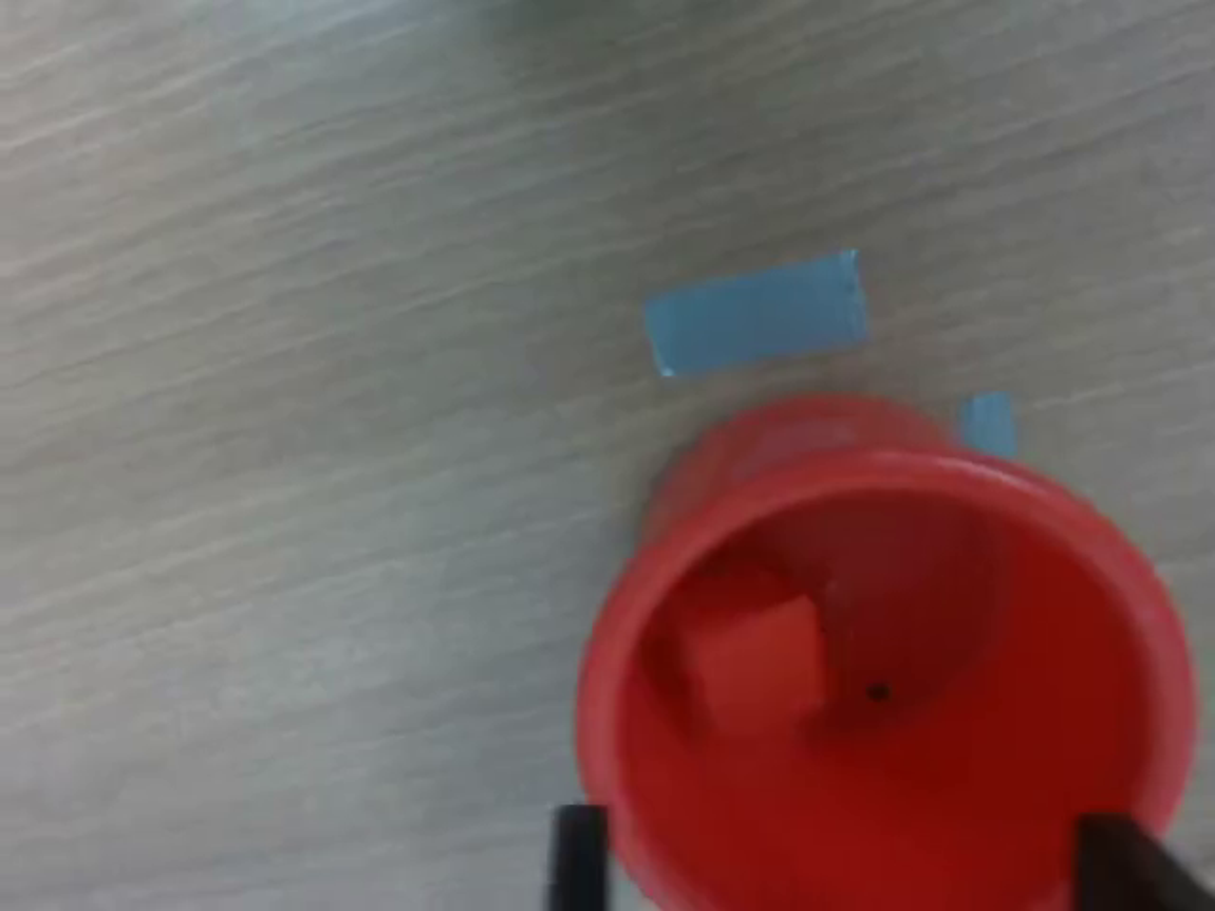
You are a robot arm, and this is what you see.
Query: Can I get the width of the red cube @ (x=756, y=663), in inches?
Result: I'd estimate 1.0 inches.
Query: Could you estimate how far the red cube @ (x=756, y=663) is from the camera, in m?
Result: It's roughly 0.225 meters from the lens.
